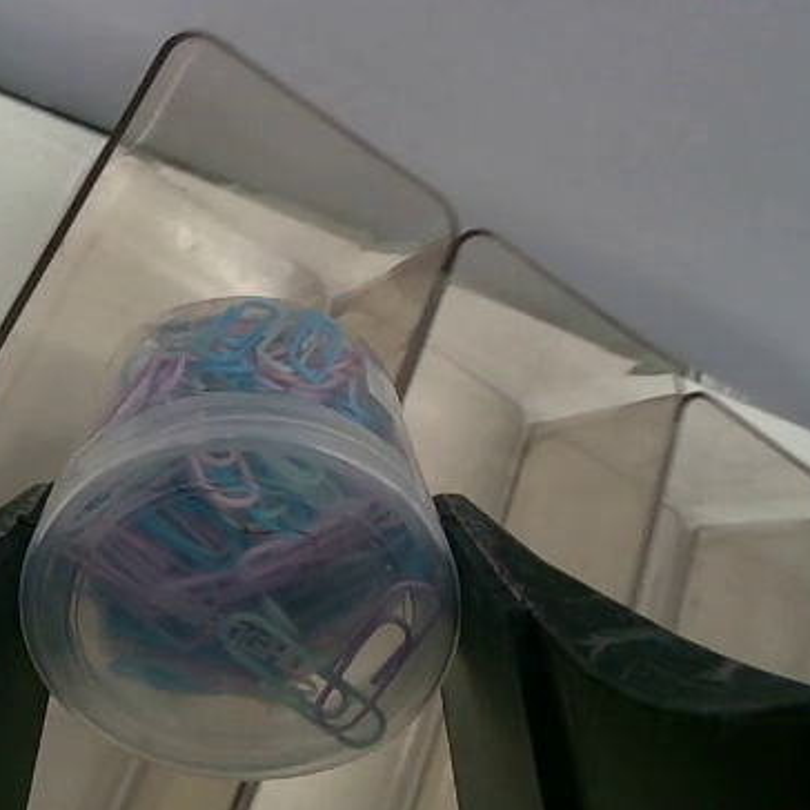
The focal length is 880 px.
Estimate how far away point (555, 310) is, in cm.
22.3
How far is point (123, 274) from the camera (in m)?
0.230
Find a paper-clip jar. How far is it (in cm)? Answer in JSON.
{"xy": [241, 581], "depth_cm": 11.6}
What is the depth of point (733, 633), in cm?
27.2
